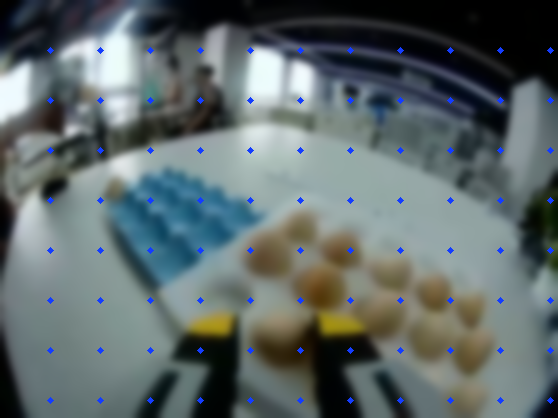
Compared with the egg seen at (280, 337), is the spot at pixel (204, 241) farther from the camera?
yes
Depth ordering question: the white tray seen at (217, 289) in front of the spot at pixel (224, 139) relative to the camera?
yes
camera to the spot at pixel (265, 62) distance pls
483.2 centimetres
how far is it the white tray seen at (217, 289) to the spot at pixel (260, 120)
326.1 centimetres
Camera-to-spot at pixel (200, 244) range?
18.8 centimetres
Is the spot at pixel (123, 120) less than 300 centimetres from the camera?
yes
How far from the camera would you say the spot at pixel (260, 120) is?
304.4 centimetres
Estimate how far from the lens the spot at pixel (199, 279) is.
14.4 centimetres
